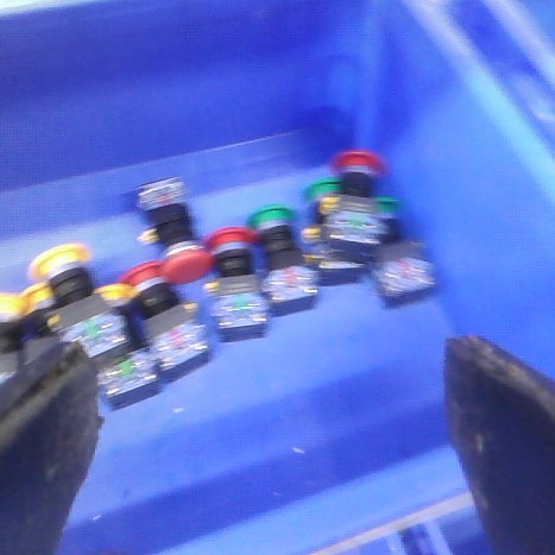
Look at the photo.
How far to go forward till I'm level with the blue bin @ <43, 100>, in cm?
31.0 centimeters

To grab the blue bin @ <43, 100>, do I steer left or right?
left

